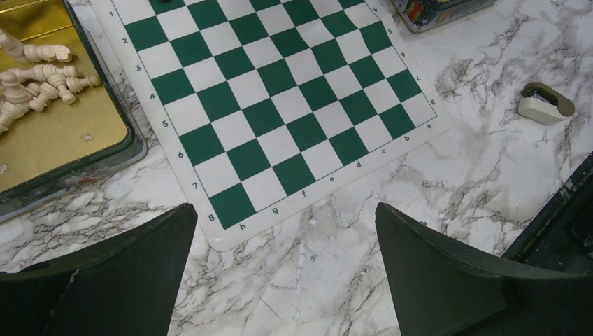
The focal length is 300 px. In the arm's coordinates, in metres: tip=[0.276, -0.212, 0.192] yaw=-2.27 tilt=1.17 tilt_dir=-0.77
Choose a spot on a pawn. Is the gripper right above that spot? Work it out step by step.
Pawn: pixel (50, 92)
Going straight down, the gripper lands at: (263, 238)
Offset right in the picture ≈ -0.214 m
Offset up in the picture ≈ 0.135 m
Picture right, in the arm's axes = (cos(yaw), sin(yaw)) = (cos(-2.27), sin(-2.27)) = (-0.644, -0.765)
Picture up, in the arm's axes = (-sin(yaw), cos(yaw)) = (0.765, -0.644)
Move = offset right × picture right + offset up × picture up = -0.214 × (-0.644, -0.765) + 0.135 × (0.765, -0.644) = (0.241, 0.077) m
New position = tip + move = (0.276, -0.212) + (0.241, 0.077) = (0.517, -0.135) m
Length of the move = √(0.241² + 0.077²) = 0.253 m
Lined up (within 0.02 m)? 0.253 ≥ 0.02, so no
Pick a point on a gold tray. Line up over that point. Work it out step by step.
Gold tray: pixel (54, 136)
Going straight down, the gripper lands at: (263, 238)
Offset right in the picture ≈ -0.211 m
Offset up in the picture ≈ 0.096 m
Picture right, in the arm's axes = (cos(yaw), sin(yaw)) = (cos(-2.27), sin(-2.27)) = (-0.644, -0.765)
Picture up, in the arm's axes = (-sin(yaw), cos(yaw)) = (0.765, -0.644)
Move = offset right × picture right + offset up × picture up = -0.211 × (-0.644, -0.765) + 0.096 × (0.765, -0.644) = (0.209, 0.100) m
New position = tip + move = (0.276, -0.212) + (0.209, 0.100) = (0.485, -0.112) m
Length of the move = √(0.209² + 0.100²) = 0.232 m
Lined up before the move (within 0.02 m)? 0.232 ≥ 0.02, so no
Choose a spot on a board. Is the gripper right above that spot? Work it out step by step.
Board: pixel (289, 98)
Going straight down, the gripper lands at: (263, 238)
Offset right in the picture ≈ 0.025 m
Offset up in the picture ≈ 0.160 m
Picture right, in the arm's axes = (cos(yaw), sin(yaw)) = (cos(-2.27), sin(-2.27)) = (-0.644, -0.765)
Picture up, in the arm's axes = (-sin(yaw), cos(yaw)) = (0.765, -0.644)
Move = offset right × picture right + offset up × picture up = 0.025 × (-0.644, -0.765) + 0.160 × (0.765, -0.644) = (0.106, -0.122) m
New position = tip + move = (0.276, -0.212) + (0.106, -0.122) = (0.382, -0.334) m
Length of the move = √(0.106² + (-0.122)²) = 0.162 m
Lined up (within 0.02 m)? 0.162 ≥ 0.02, so no
